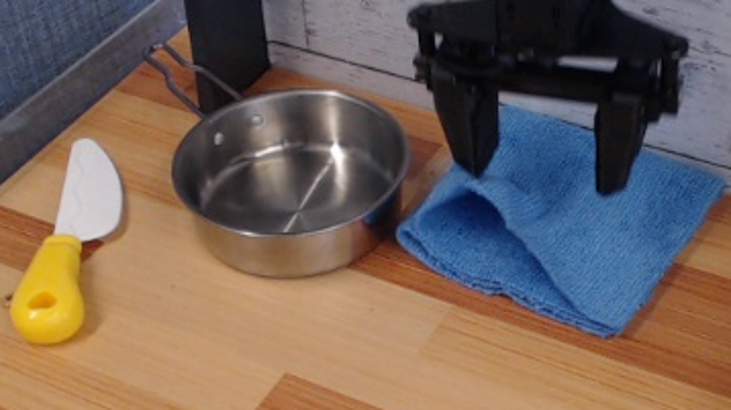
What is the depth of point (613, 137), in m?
0.447
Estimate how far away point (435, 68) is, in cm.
45.4
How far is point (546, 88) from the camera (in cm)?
45.3
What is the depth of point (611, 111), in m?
0.438
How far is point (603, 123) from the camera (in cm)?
44.4
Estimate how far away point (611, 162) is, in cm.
45.7
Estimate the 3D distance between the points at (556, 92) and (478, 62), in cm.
3.1
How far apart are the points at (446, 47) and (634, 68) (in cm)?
6.9
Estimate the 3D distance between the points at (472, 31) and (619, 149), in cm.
6.8
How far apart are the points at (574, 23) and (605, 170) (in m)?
0.061
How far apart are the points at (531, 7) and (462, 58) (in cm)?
4.2
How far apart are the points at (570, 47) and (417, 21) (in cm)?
5.9
